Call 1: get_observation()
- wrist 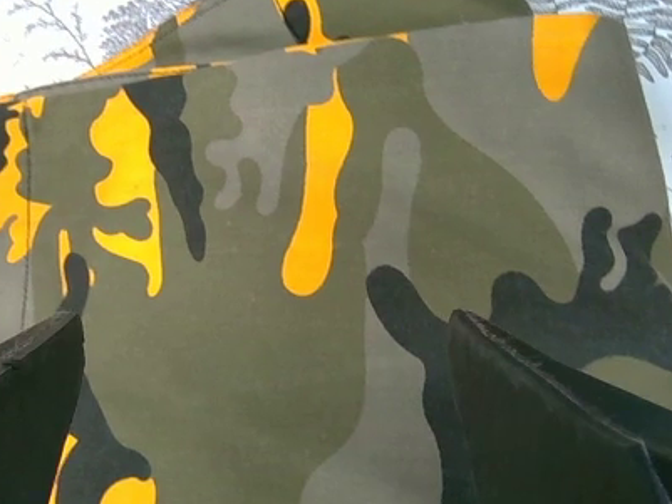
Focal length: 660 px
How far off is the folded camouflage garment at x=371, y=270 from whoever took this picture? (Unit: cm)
About 23.9 centimetres from the camera.
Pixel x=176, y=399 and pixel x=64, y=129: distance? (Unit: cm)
roughly 13.2 centimetres
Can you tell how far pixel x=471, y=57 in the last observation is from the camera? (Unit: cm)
Close to 24.7 centimetres.
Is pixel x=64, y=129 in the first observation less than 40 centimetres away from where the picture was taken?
yes
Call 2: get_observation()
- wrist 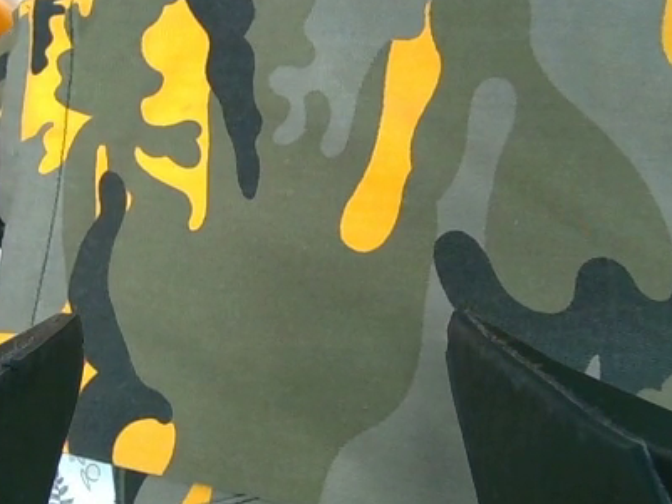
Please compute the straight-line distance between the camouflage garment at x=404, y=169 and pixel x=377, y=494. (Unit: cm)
Just about 10.6 centimetres.
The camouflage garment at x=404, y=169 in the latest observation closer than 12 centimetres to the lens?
no
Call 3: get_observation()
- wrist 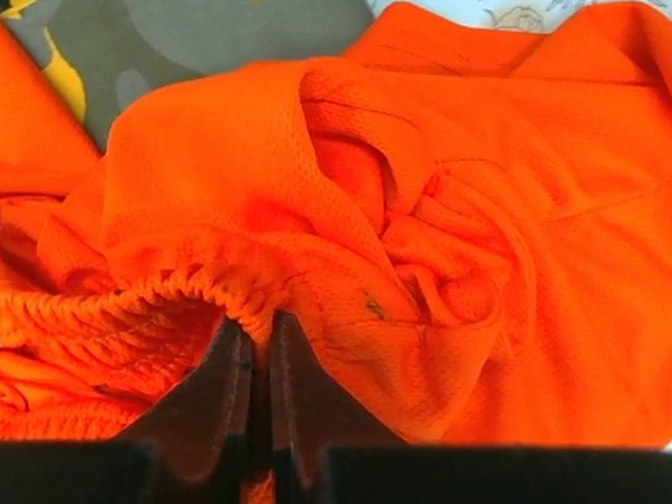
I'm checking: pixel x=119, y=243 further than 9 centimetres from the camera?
yes
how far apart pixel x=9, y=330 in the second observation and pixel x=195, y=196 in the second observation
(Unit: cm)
9.5 centimetres or so.
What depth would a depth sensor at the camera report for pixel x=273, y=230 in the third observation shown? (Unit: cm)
That's 17.2 centimetres.
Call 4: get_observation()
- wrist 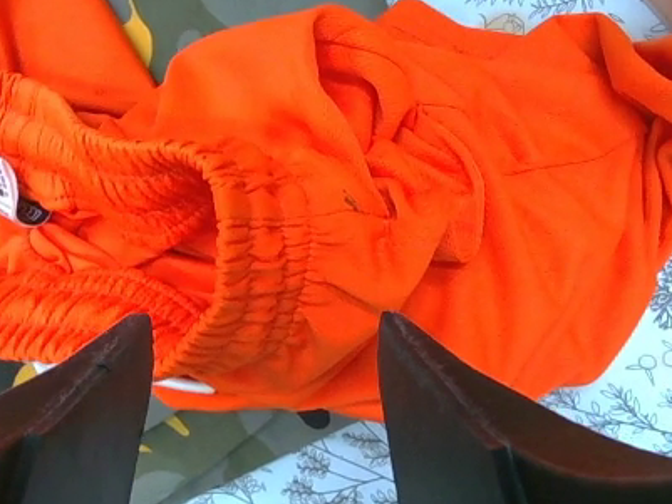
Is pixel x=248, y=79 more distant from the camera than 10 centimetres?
yes
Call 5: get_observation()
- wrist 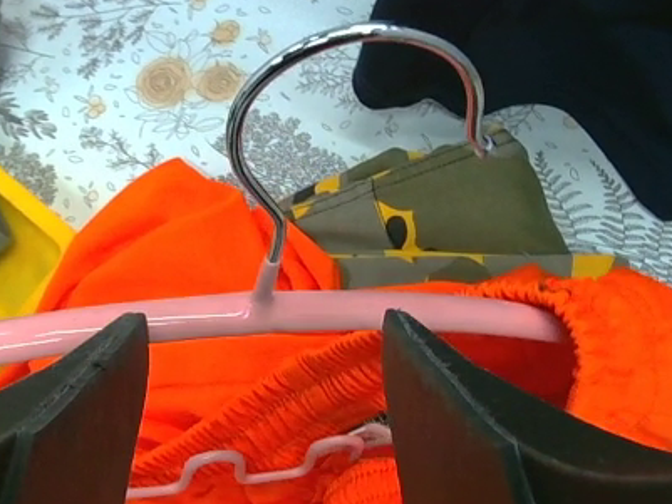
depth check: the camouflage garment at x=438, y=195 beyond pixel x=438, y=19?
yes
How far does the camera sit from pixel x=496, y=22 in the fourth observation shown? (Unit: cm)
The camera is 29.8 centimetres from pixel x=496, y=22 in the fourth observation shown.
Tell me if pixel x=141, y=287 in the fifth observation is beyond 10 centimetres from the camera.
yes
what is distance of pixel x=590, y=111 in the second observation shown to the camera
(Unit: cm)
Roughly 21.3 centimetres from the viewpoint.
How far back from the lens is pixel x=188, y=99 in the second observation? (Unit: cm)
About 24.8 centimetres from the camera.
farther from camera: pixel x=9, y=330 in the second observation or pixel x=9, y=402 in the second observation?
That would be pixel x=9, y=330 in the second observation.
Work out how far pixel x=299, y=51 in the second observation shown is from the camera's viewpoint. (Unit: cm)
The camera is 23.6 centimetres from pixel x=299, y=51 in the second observation shown.
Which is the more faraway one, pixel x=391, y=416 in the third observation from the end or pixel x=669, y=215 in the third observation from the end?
It's pixel x=669, y=215 in the third observation from the end.
